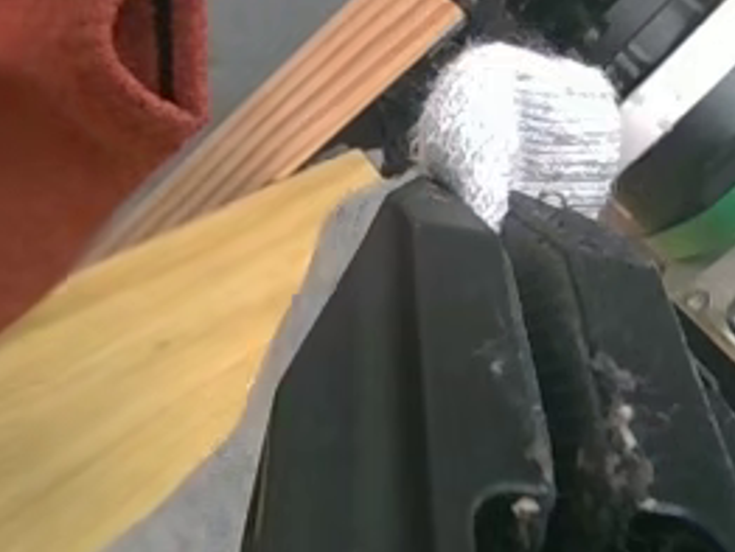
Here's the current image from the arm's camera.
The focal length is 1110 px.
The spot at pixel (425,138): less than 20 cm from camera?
yes
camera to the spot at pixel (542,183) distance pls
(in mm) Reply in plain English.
The distance between the lens and the spot at pixel (542,183) is 103 mm.
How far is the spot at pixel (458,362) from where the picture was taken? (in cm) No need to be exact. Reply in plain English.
Seen from the camera, the spot at pixel (458,362) lies at a depth of 7 cm.
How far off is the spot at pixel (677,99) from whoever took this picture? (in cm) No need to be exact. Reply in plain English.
The range from the camera to the spot at pixel (677,99) is 20 cm.
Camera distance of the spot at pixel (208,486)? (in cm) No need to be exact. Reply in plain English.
The camera sees the spot at pixel (208,486) at a depth of 10 cm.
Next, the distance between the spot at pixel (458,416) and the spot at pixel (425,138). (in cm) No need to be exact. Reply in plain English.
Measured point to point, the spot at pixel (458,416) and the spot at pixel (425,138) are 4 cm apart.
